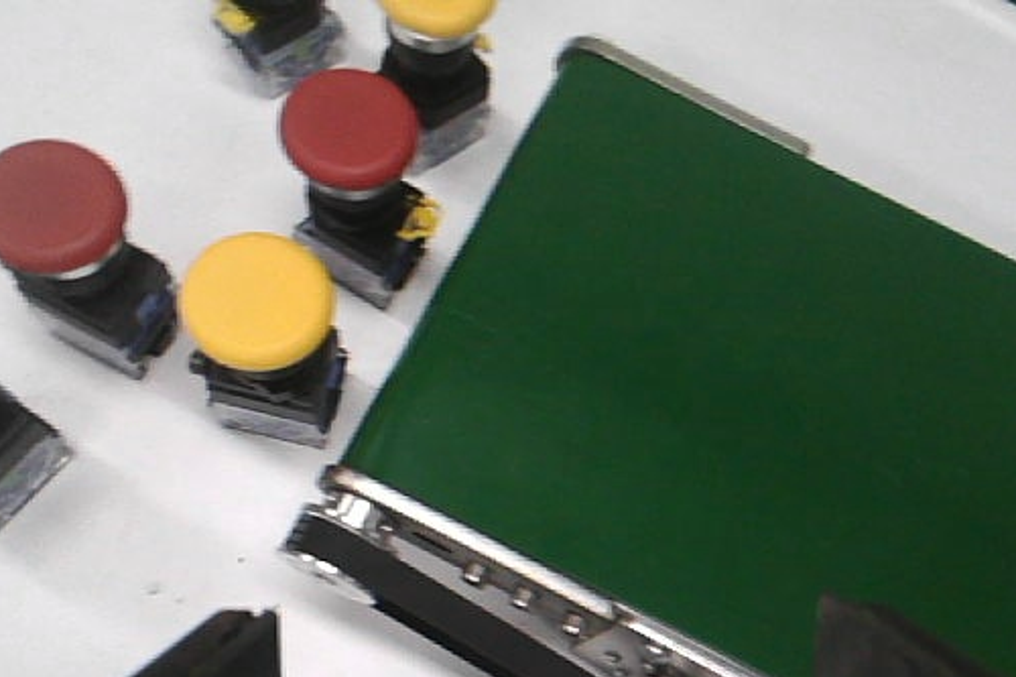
A hand reaching in from which edge of the photo is more likely to knock the yellow button at x=255, y=299, right or left?
Left
Quick one: tapping the red button at x=47, y=202 to move it farther from the yellow button at x=255, y=299. right or left side, as seen in the image?
Right
If you were moving the red button at x=47, y=202 instead, would you move it left or right, as the camera sees it, to put it dead centre?
Right
